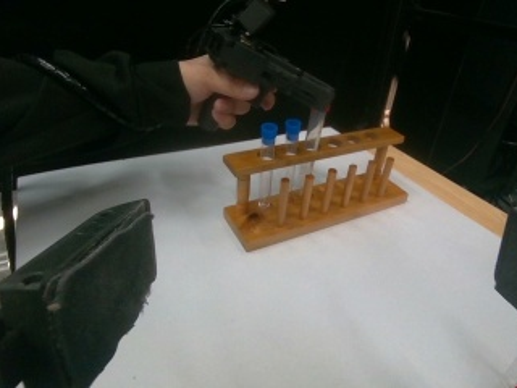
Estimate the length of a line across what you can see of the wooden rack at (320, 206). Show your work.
True span ~ 19.5 cm
Opposite edges: (235, 202), (388, 176)
Span in the image = sqrt((388 - 235)**2 + (202 - 176)**2) = 155 px
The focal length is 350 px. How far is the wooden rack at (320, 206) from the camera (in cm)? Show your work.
Depth = focal length * true span / span in the image = 350 * 19.5 / 155 = 44.0 cm
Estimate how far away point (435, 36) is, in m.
1.349
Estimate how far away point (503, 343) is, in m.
0.306
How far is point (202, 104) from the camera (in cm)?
39.5
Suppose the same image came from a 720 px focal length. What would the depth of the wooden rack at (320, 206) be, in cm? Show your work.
Depth = focal length * true span / span in the image = 720 * 19.5 / 155 = 90.6 cm
